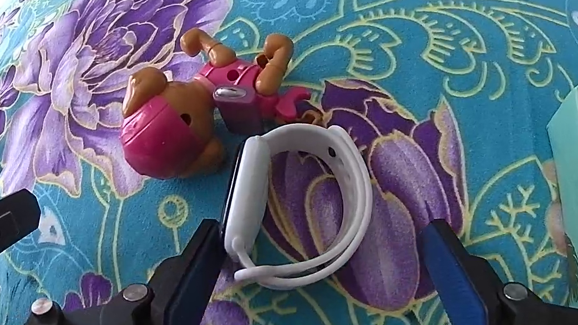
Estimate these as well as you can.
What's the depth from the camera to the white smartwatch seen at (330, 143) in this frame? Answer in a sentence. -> Relative to the camera, the white smartwatch seen at (330, 143) sits at a depth of 12.4 cm.
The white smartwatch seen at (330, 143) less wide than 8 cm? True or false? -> True.
